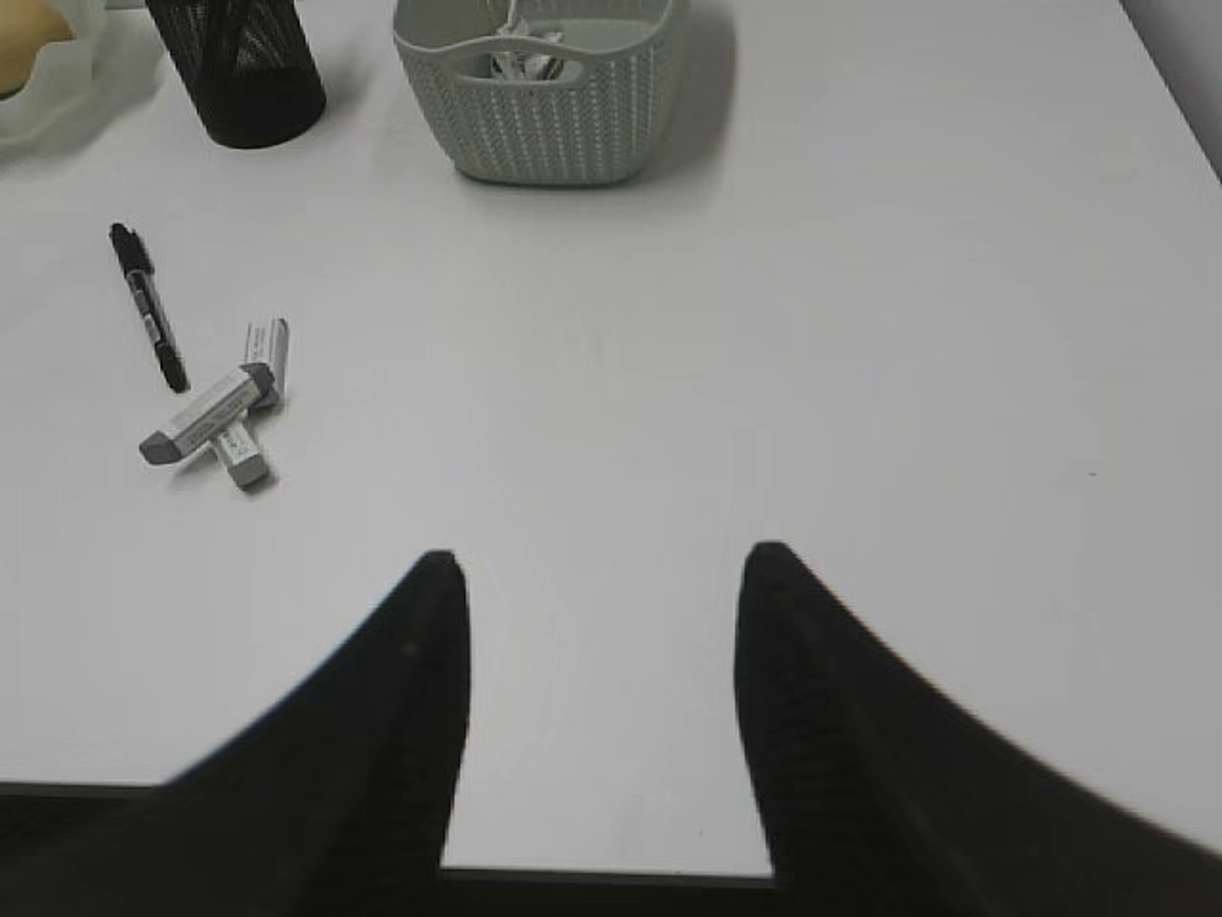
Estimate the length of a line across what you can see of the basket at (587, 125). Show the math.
Real size ≈ 13.9 cm
Opposite edges: (415, 92), (674, 92)
Size in the image = 674 - 415 = 259 px
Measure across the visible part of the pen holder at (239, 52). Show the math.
Real size ≈ 7.4 cm
Opposite edges: (185, 82), (304, 38)
Size in the image = √((304 - 185)² + (82 - 38)²) = 127 px
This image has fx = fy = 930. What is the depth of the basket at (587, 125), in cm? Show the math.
Distance from the camera = focal length × real size / size in the image = 930 × 13.9 / 259 = 49.9 cm
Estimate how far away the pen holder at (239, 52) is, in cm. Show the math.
Distance from the camera = focal length × real size / size in the image = 930 × 7.4 / 127 = 54.2 cm
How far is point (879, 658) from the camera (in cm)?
9.1
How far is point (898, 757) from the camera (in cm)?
7.4
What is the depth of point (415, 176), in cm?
55.1
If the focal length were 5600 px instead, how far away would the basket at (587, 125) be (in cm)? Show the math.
Distance from the camera = focal length × real size / size in the image = 5600 × 13.9 / 259 = 300.5 cm
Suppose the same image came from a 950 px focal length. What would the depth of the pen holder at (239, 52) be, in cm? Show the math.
Distance from the camera = focal length × real size / size in the image = 950 × 7.4 / 127 = 55.4 cm
